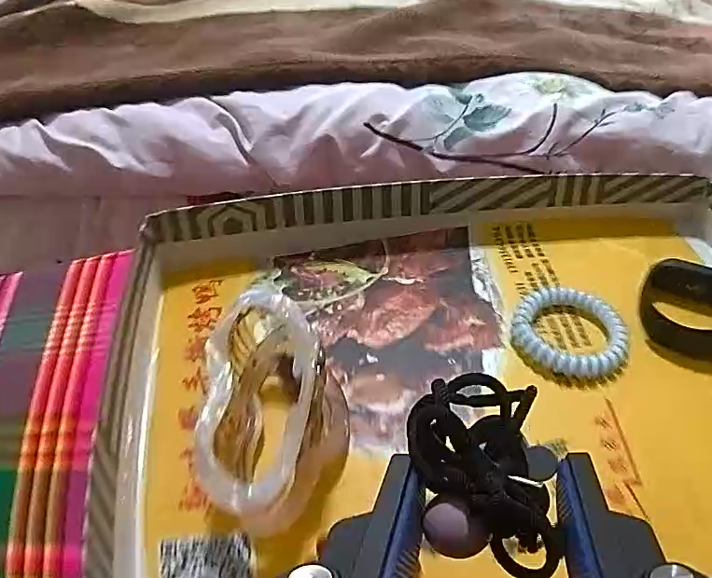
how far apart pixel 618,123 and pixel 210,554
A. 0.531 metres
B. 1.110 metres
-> A. 0.531 metres
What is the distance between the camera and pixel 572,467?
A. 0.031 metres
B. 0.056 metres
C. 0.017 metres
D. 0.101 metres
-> D. 0.101 metres
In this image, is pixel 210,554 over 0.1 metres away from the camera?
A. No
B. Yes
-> B. Yes
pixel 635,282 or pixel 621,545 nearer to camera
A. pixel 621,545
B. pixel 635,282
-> A. pixel 621,545
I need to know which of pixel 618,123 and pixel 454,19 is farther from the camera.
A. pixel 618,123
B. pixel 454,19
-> B. pixel 454,19
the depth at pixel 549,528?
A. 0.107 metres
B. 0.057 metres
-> A. 0.107 metres
